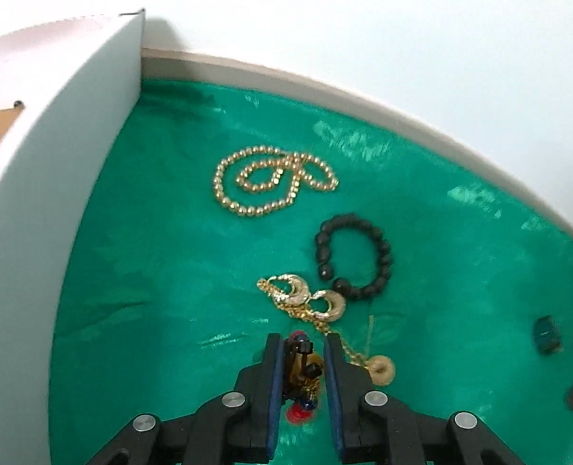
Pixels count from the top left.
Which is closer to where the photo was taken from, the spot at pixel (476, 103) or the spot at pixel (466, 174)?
spot at pixel (476, 103)
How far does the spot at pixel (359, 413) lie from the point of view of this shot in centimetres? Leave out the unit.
7.0
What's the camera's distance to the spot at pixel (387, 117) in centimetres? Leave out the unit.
29.2
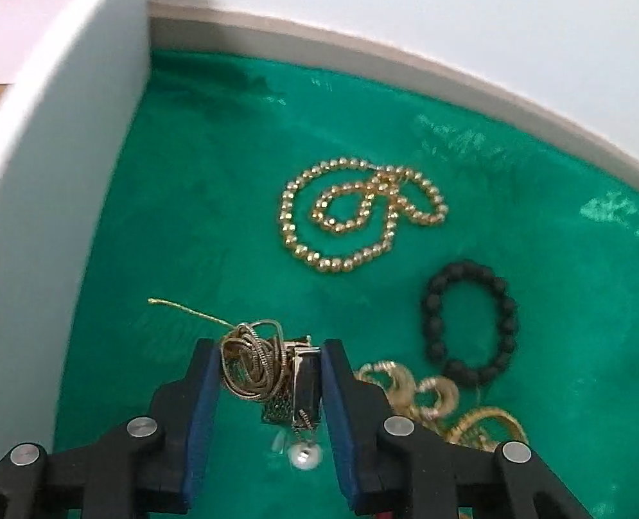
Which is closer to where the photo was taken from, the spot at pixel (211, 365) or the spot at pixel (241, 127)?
spot at pixel (211, 365)
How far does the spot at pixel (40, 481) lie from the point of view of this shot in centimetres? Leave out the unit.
5.5
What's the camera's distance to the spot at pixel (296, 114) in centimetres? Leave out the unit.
24.4
